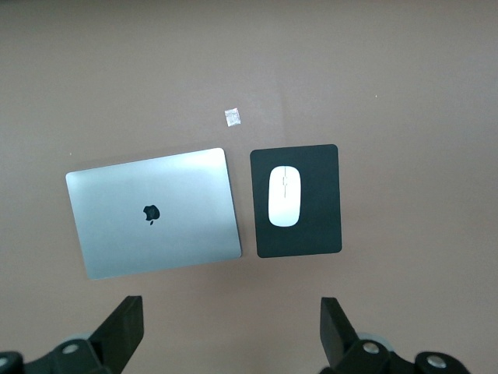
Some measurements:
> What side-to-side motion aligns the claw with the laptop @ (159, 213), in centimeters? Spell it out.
Left by sixteen centimetres.
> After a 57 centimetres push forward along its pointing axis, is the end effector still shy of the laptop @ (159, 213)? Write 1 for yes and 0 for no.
0
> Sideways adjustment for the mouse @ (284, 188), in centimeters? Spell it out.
Right by seven centimetres.
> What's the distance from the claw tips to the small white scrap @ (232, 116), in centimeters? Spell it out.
Forty-four centimetres.
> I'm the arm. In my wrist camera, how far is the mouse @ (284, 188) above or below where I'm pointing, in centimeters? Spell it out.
Up by three centimetres.
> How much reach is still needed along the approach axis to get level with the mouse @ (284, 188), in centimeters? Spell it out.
Forty-one centimetres.
